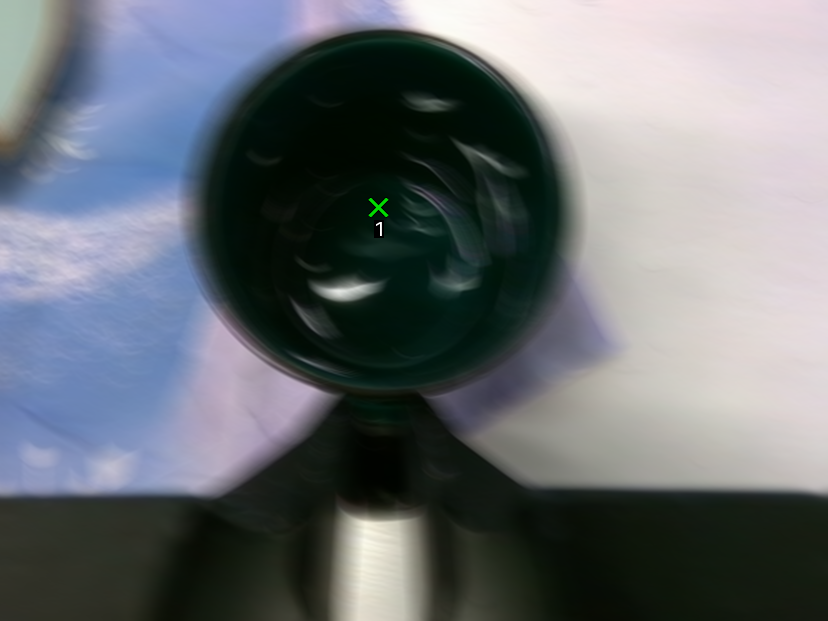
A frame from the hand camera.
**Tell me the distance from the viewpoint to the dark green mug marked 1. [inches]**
About 7.3 inches from the camera.

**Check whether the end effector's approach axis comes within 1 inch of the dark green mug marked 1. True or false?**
true

